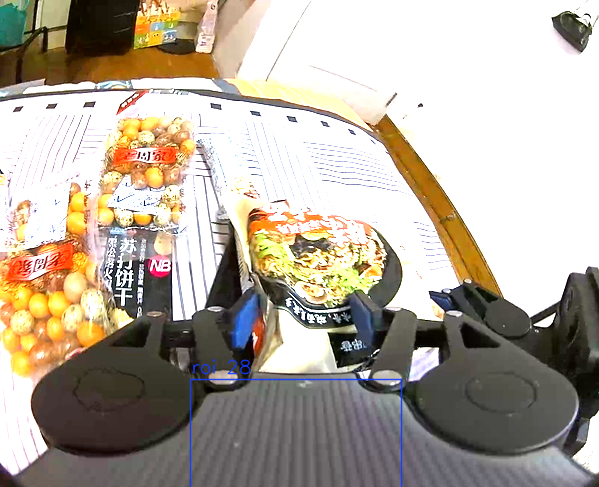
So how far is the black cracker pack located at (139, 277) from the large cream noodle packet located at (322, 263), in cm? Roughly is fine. 12
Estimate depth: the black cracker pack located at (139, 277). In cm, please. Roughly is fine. 16
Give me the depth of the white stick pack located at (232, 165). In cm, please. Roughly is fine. 24
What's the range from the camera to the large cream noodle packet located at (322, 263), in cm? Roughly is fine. 16
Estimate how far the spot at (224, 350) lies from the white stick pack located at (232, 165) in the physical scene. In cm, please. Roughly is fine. 20
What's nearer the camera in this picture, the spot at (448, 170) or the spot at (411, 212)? spot at (411, 212)
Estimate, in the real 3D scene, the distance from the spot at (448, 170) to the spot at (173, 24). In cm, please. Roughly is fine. 173
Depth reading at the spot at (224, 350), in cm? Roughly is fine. 7
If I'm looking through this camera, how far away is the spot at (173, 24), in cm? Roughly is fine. 110
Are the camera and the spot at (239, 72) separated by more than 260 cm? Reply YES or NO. NO
